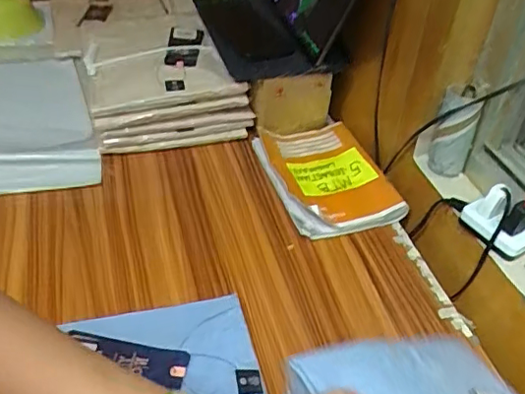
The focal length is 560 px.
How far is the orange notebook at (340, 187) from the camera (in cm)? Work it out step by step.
Edge pixels: (251, 141), (408, 211)
Actual span ≈ 23.0 cm
Span in the image = √((408 - 251)² + (211 - 141)²) = 172 px
Distance from the camera = focal length · actual span / span in the image = 560 · 23.0 / 172 = 74.9 cm
